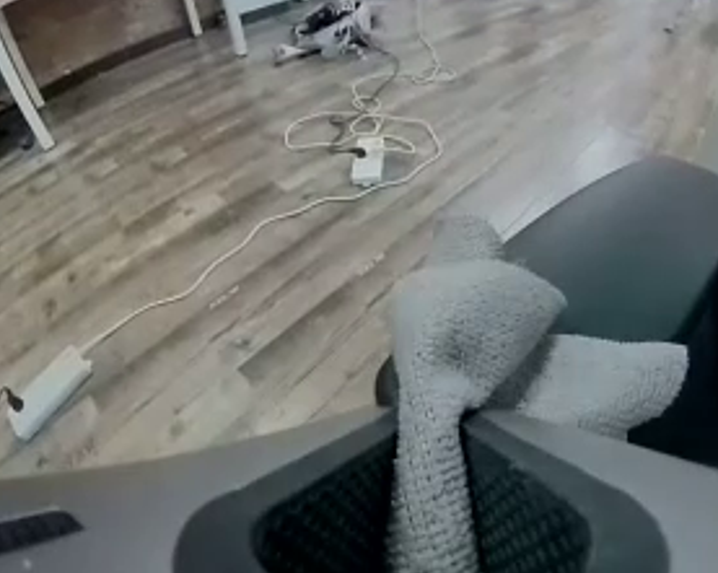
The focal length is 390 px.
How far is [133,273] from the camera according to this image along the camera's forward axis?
1.076 m

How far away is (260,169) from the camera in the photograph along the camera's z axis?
1.285 metres

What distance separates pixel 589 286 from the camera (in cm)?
14.2

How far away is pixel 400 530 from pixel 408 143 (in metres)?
1.314

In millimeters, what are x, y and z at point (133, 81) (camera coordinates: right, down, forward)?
(-1338, -1101, 1952)

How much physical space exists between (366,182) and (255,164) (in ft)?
1.387

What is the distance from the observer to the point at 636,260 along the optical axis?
14.5 cm

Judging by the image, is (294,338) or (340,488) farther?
(294,338)

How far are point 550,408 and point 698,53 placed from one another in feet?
9.591

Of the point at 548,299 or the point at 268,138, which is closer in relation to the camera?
the point at 548,299

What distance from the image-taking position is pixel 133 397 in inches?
33.46

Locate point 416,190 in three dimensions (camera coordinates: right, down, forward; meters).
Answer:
(0.166, -0.284, 1.128)

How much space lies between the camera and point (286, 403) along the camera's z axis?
804mm

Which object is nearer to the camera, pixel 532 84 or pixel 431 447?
pixel 431 447

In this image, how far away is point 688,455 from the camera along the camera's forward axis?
237 millimetres

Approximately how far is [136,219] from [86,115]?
3.666ft

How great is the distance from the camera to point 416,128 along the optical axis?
1328mm

